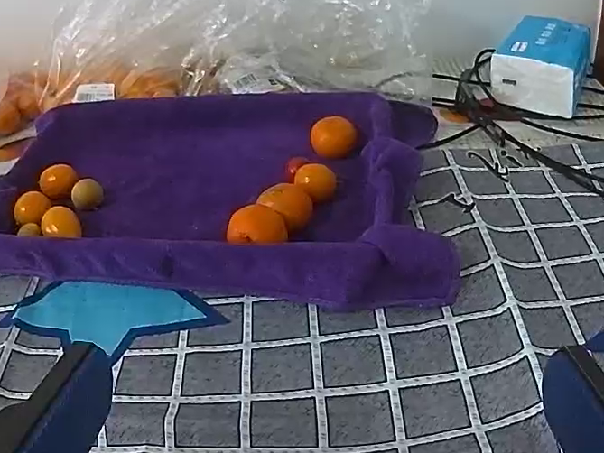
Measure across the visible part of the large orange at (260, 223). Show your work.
Real size: about 3.9 cm
Edges: (228, 223), (285, 223)
Apparent size = 285 - 228 = 57 px
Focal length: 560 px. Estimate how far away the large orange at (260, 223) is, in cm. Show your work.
Depth = focal length * real size / apparent size = 560 * 3.9 / 57 = 38.3 cm
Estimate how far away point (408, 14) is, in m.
0.561
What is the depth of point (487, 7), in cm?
63.9
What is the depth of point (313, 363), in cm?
32.3
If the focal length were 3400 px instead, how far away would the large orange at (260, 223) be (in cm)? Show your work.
Depth = focal length * real size / apparent size = 3400 * 3.9 / 57 = 232.6 cm
